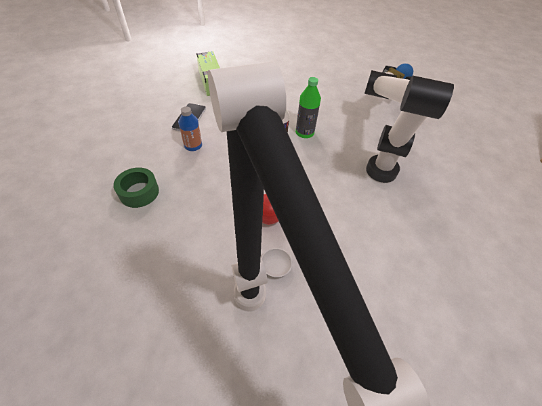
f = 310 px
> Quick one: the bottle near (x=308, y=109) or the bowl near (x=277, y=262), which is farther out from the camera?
The bottle
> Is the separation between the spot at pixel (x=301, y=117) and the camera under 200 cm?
Yes
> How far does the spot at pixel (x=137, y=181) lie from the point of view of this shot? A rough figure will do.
91 cm
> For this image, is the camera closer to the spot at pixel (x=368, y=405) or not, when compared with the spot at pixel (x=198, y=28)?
Yes
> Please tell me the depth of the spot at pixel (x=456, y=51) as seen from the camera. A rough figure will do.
153 cm
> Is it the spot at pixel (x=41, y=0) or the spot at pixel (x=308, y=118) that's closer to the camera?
The spot at pixel (x=308, y=118)
